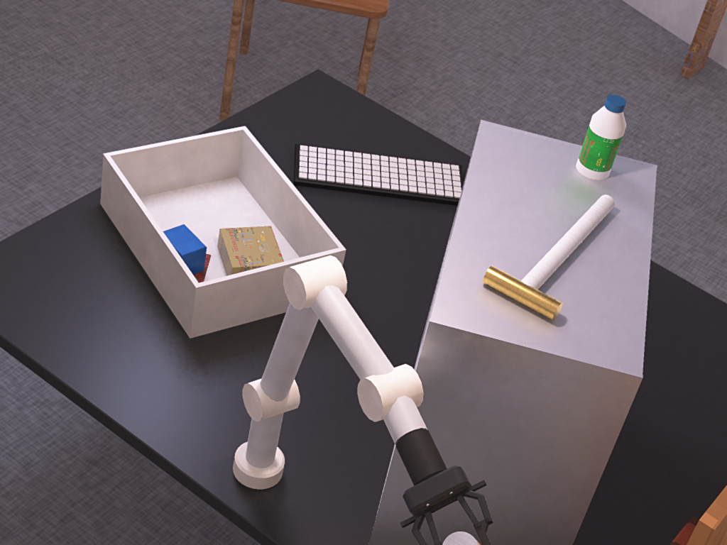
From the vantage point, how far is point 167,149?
2.687 meters

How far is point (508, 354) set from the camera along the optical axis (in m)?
1.854

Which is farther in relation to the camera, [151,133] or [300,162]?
[151,133]

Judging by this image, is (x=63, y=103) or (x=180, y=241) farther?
(x=63, y=103)

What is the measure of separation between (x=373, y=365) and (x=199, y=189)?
1.010 meters

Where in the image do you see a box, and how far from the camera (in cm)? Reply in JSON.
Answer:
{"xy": [248, 248], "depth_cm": 259.5}

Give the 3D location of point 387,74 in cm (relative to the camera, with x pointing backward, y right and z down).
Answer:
(-445.7, 7.8, -63.0)

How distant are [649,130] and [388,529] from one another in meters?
2.650

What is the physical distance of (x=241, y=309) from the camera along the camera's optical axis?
8.143 ft

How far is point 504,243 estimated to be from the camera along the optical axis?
200.1 centimetres

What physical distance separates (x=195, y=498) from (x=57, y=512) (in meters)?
0.293

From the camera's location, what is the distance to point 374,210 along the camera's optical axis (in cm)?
283.0

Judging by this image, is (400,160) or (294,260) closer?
(294,260)

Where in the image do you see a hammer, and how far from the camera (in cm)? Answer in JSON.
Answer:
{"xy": [548, 265], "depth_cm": 194.0}

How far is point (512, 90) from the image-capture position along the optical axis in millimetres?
4512

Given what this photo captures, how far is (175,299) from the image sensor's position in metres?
2.478

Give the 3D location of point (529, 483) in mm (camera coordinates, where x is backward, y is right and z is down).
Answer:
(-1995, 238, 301)

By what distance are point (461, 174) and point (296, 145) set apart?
0.352 metres

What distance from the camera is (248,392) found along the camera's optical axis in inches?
83.82
